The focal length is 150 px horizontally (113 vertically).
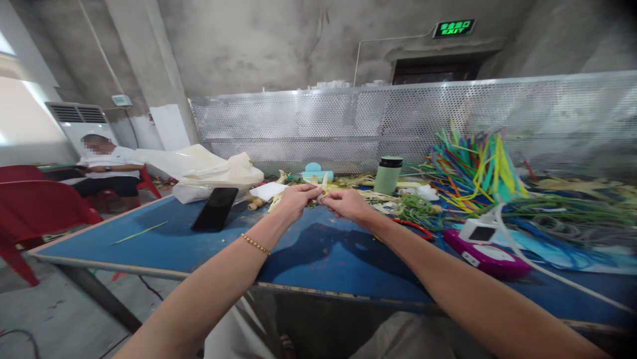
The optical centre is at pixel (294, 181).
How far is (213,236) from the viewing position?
1.177 feet

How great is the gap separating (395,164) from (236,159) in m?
0.50

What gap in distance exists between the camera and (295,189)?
338 millimetres

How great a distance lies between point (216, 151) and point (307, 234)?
0.74 m

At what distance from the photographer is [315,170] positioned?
2.467 feet

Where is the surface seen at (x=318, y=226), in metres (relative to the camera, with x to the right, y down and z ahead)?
(0.060, 0.151, 0.390)

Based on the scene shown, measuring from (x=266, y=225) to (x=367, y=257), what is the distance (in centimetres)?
20.3

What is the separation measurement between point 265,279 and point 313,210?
263 mm

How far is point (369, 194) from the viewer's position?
0.56 meters

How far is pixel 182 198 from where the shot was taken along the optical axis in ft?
1.76

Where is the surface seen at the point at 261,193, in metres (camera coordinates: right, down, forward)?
(-0.113, 0.057, 0.530)

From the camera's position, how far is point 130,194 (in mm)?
2005

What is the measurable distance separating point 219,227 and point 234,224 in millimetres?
35

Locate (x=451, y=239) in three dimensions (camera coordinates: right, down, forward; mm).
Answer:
(315, 156, 309)

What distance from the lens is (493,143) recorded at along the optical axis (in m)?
0.58

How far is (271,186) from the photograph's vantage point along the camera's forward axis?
22.32 inches

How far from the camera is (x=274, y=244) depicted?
0.885 feet
